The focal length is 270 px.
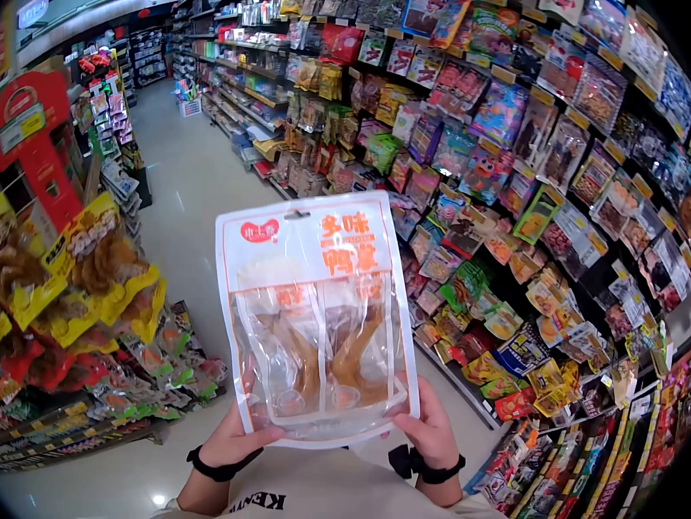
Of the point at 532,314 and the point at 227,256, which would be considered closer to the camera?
the point at 227,256

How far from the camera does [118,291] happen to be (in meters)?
0.363

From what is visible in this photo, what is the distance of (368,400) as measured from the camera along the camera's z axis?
0.818 ft

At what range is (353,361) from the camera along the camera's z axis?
0.249 meters

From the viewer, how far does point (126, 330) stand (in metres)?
0.454

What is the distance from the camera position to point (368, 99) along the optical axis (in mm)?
1269

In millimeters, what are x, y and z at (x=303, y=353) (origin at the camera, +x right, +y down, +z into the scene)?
(-39, 90, 242)

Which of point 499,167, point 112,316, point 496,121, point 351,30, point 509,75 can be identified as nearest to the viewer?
point 112,316

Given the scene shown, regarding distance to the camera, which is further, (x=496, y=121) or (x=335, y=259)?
(x=496, y=121)

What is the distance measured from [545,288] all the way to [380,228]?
3.242 ft

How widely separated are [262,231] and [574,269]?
106.6cm

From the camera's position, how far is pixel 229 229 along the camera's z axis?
0.878 ft

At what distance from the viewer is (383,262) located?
0.904ft

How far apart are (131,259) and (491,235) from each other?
48.37 inches

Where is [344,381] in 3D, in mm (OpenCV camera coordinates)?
(1, 120, 243)

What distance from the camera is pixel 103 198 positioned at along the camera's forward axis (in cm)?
28.1

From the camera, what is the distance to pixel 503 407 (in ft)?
3.821

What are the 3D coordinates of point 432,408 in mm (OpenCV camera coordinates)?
(100, 166, 253)

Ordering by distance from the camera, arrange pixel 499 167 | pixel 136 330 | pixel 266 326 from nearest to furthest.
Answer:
pixel 266 326 → pixel 136 330 → pixel 499 167

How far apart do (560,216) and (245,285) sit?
43.07 inches

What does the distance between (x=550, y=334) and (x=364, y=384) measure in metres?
1.089

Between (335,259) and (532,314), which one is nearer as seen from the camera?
(335,259)

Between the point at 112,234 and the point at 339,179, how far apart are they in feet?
4.708
